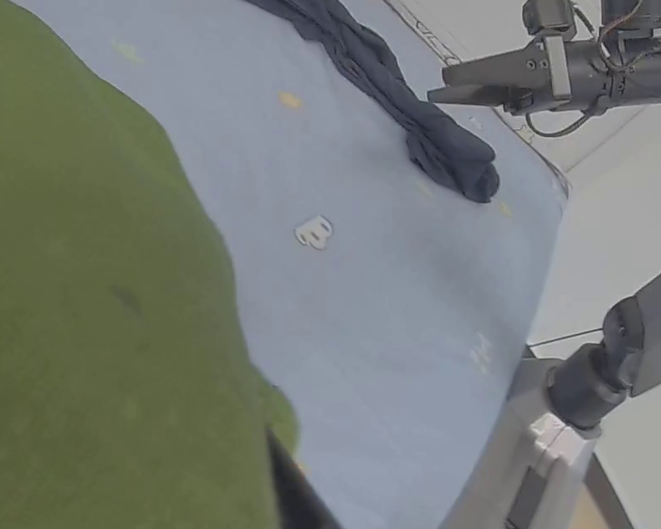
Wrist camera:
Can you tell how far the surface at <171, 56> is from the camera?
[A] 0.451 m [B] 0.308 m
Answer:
[A] 0.451 m
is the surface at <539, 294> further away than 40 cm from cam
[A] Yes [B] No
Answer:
[A] Yes
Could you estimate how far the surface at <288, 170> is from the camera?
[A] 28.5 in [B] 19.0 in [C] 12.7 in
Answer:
[B] 19.0 in
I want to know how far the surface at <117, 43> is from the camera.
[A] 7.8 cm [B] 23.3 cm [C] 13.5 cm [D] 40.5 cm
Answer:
[D] 40.5 cm
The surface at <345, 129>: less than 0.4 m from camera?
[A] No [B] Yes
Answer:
[A] No
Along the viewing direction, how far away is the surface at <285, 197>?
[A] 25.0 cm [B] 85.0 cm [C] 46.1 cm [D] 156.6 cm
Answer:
[C] 46.1 cm
